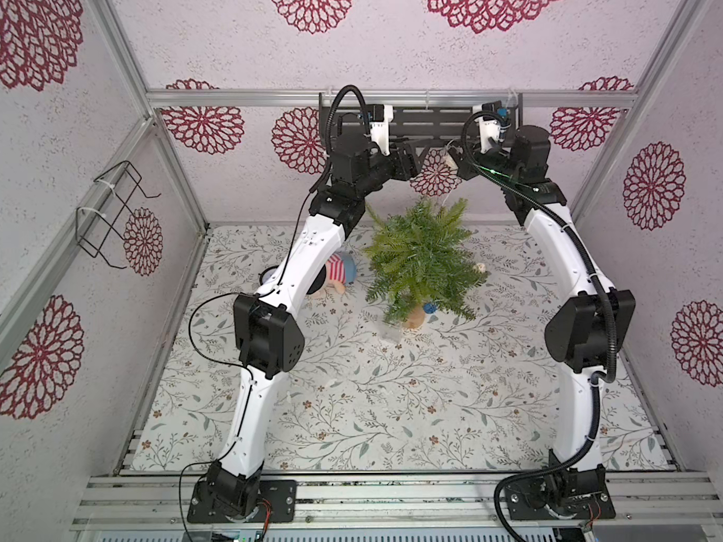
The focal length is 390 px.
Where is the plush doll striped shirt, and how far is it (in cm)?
(341, 267), 104.7 cm
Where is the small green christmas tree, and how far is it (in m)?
(420, 258), 0.764 m
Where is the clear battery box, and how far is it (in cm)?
(385, 331), 96.2 cm
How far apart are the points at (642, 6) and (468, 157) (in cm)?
50.5
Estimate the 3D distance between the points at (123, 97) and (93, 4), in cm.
18.1
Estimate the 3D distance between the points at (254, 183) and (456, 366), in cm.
76.7
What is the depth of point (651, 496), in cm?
77.5
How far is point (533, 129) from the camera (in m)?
0.691
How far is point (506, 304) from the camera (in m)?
1.054
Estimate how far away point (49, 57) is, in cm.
67.8
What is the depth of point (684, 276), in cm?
84.2
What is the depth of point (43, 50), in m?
0.668
